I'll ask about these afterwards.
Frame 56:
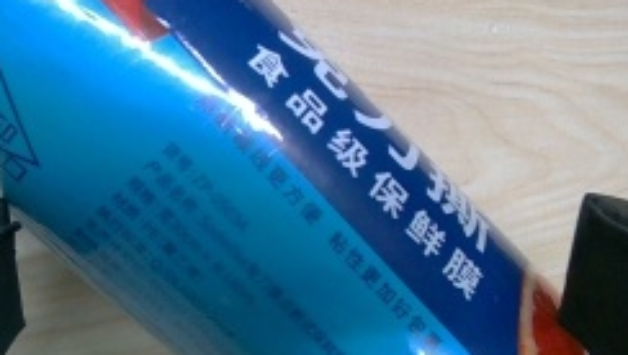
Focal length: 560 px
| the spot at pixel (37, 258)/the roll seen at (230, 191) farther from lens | The spot at pixel (37, 258) |
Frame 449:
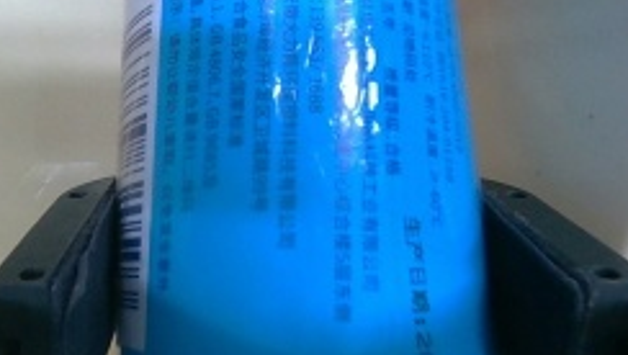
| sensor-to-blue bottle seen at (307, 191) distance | 69 millimetres |
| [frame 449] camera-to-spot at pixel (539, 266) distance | 79 millimetres |
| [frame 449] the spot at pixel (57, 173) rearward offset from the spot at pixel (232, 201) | 134 millimetres |
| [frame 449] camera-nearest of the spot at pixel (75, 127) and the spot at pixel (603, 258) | The spot at pixel (603, 258) |
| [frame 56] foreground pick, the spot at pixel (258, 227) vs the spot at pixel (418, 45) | The spot at pixel (258, 227) |
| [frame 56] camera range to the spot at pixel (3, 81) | 65 millimetres |
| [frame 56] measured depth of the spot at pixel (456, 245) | 82 millimetres |
